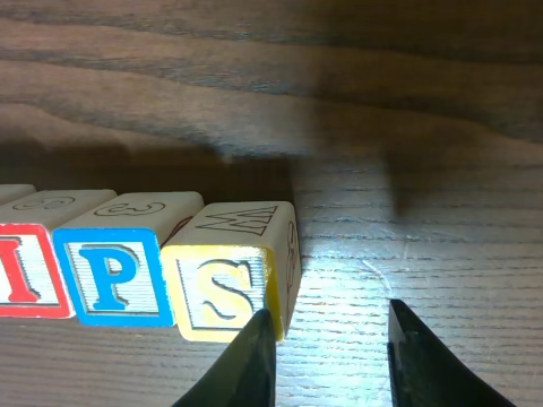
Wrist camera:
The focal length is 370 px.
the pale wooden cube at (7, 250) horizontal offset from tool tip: 8.4 cm to the left
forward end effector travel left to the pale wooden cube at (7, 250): 1.1 cm
